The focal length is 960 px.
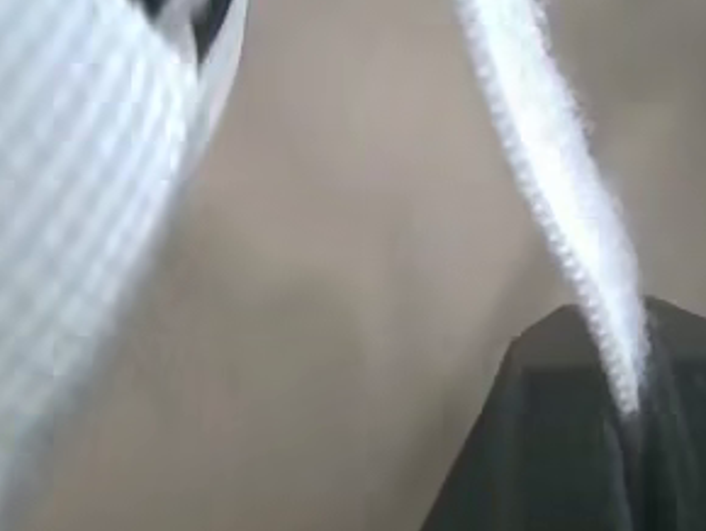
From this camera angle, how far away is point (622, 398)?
0.070 meters

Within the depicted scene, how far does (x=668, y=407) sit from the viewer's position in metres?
0.067

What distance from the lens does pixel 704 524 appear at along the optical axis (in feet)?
0.195

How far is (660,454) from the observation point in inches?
2.56

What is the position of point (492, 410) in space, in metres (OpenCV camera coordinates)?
(0.010, 0.011, 0.070)

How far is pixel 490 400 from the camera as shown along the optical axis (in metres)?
0.071

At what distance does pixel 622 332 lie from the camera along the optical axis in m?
0.073

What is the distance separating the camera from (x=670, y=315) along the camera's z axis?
7.5 centimetres

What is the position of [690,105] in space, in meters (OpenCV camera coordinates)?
(0.078, -0.037, 0.214)

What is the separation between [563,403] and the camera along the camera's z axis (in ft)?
0.225

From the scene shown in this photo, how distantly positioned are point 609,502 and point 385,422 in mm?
86

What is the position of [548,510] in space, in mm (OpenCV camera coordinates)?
(13, 16, 62)

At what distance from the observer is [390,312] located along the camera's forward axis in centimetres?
15.8
